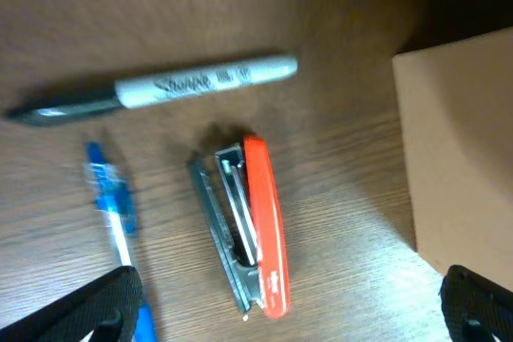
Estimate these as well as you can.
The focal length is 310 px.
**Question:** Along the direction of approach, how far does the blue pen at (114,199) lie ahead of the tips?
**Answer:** 6.4 centimeters

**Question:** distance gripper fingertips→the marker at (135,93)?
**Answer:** 11.4 centimeters

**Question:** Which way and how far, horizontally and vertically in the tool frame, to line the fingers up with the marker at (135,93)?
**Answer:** left: 7.5 centimeters and up: 4.2 centimeters

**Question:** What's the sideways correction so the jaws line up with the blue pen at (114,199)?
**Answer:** left: 9.2 centimeters

